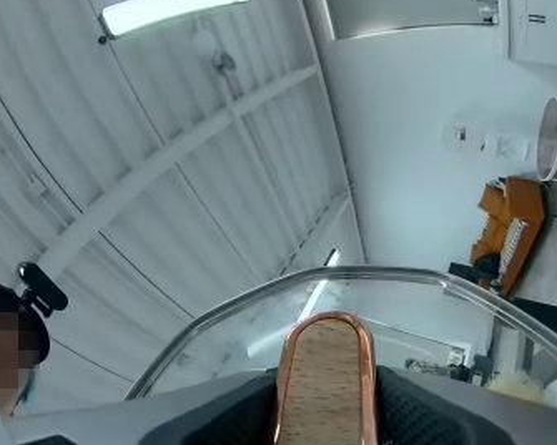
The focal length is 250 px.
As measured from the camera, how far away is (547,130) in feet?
3.692

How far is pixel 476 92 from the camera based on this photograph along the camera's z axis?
1941 mm

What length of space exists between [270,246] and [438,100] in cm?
249.5

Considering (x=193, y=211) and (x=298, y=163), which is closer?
(x=193, y=211)

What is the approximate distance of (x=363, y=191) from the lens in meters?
3.763

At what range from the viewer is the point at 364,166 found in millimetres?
3455

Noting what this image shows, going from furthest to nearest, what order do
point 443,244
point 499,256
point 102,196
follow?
point 443,244 → point 499,256 → point 102,196

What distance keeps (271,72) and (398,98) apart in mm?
1444

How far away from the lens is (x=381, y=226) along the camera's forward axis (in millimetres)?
3970

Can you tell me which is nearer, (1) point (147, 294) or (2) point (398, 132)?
(1) point (147, 294)

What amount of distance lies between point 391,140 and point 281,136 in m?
1.403

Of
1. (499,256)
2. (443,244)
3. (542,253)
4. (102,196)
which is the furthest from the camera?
(443,244)

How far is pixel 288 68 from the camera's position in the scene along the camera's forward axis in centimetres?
266.5

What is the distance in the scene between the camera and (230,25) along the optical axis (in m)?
2.007

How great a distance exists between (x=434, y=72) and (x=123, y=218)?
121.65 inches

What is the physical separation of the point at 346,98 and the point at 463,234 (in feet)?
8.340

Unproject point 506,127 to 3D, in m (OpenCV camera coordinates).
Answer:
(2.300, -1.085, 1.897)

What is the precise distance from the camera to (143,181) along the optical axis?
1585 millimetres

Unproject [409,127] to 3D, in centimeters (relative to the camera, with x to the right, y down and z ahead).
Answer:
(152.7, -119.1, 267.6)

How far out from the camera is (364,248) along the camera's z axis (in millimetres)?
4574

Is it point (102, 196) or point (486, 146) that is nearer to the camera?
point (102, 196)

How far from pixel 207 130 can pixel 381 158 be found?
2340 millimetres

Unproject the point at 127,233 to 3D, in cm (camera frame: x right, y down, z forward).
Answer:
(-105.0, 5.8, 167.5)
